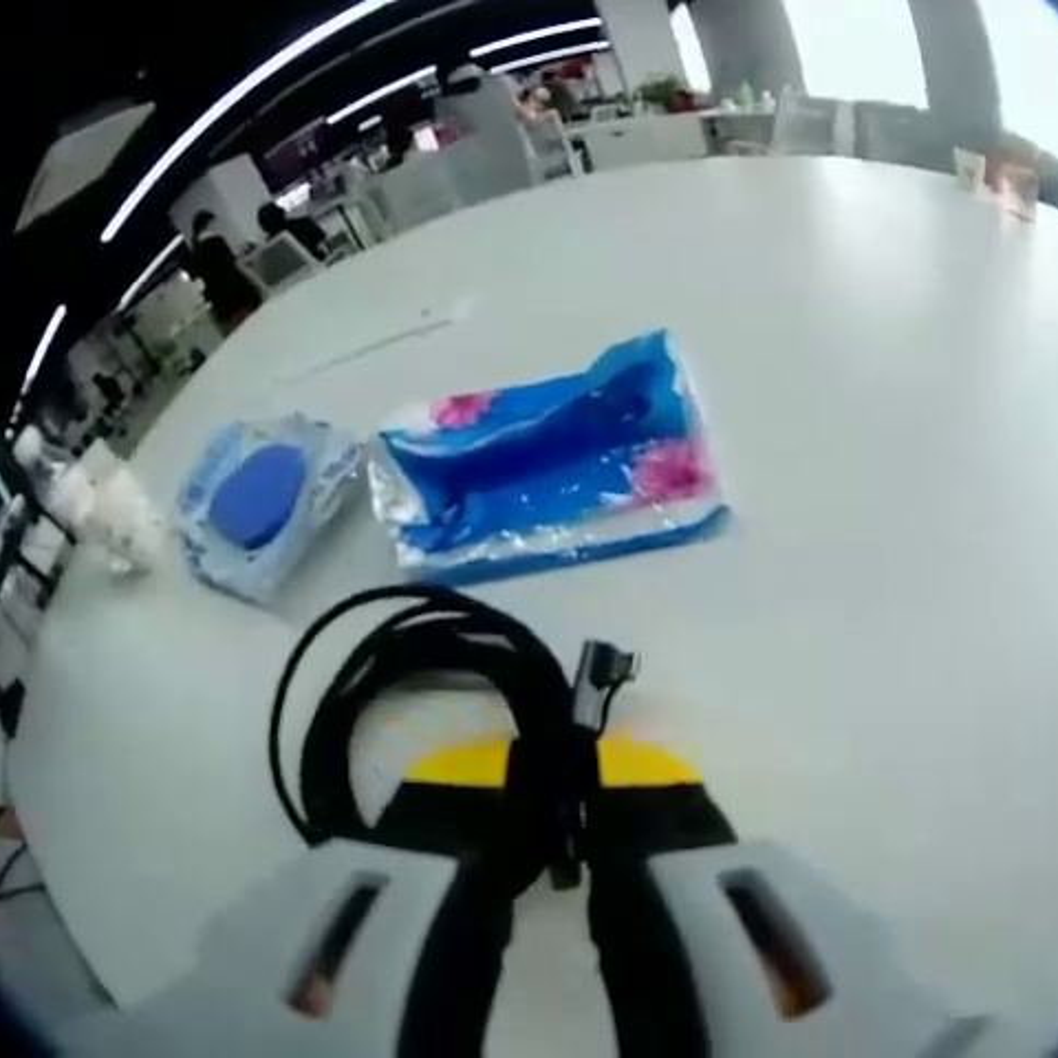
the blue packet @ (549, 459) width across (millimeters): 135
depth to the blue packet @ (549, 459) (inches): 7.2
